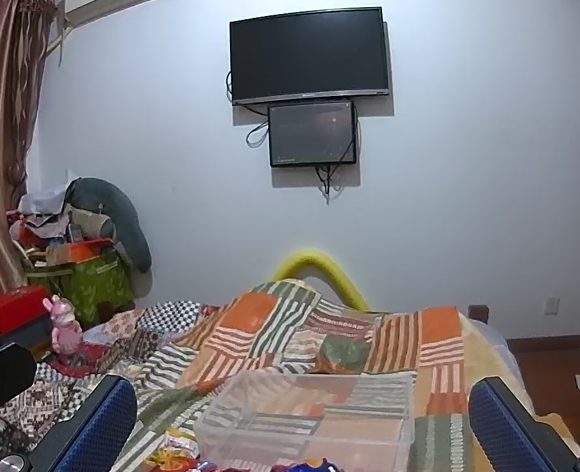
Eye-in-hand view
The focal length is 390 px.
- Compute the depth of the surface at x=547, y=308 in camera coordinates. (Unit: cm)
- Close to 139.4 centimetres.
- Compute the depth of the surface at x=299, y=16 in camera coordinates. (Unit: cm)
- Close to 133.5 centimetres.
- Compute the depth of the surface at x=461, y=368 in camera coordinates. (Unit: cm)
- Close to 58.9 centimetres.
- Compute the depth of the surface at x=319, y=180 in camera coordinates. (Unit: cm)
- Close to 147.8 centimetres.
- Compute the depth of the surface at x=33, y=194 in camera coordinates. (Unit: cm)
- Close to 152.4 centimetres.
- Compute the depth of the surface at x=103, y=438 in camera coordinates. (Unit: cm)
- Close to 8.1 centimetres.
